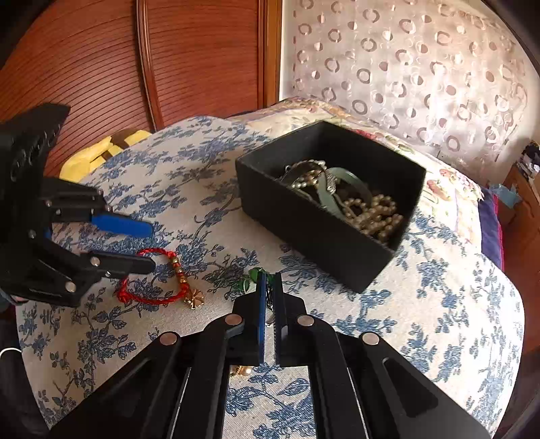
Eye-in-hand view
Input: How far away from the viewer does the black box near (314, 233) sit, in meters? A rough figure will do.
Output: About 0.13 meters
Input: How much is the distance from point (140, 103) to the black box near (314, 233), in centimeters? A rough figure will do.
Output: About 92 centimeters
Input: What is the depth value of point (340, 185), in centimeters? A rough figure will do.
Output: About 20 centimeters
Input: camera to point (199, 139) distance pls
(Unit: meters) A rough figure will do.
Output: About 0.30 meters
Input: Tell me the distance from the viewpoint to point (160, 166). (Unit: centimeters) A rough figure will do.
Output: About 25 centimeters
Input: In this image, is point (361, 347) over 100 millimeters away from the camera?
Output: No
